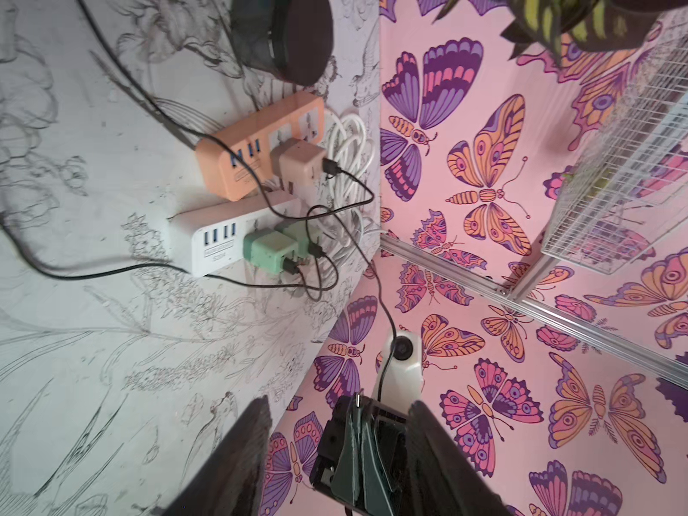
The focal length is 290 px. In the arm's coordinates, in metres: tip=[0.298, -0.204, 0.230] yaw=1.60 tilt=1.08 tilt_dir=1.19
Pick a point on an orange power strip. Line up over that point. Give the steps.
Orange power strip: at (249, 152)
Spot straight below the gripper: (19, 198)
Error right in the picture ~ 0.148 m
Error up in the picture ~ -0.035 m (as if seen from straight overhead; perspective puts the point's pixel above the landing spot)
Picture right, in the arm's axes = (cos(yaw), sin(yaw)) = (cos(1.60), sin(1.60)) = (-0.029, 1.000)
Picture up, in the arm's axes = (-sin(yaw), cos(yaw)) = (-1.000, -0.029)
Move = error right * picture right + error up * picture up = 0.148 * (-0.029, 1.000) + (-0.035) * (-1.000, -0.029) = (0.031, 0.149) m
Target = tip + move = (0.298, -0.204) + (0.031, 0.149) = (0.329, -0.055) m
Distance to move = sqrt(0.031**2 + 0.149**2) = 0.152 m
Lined up before the move (within 0.02 m)? 0.152 >= 0.02, so no
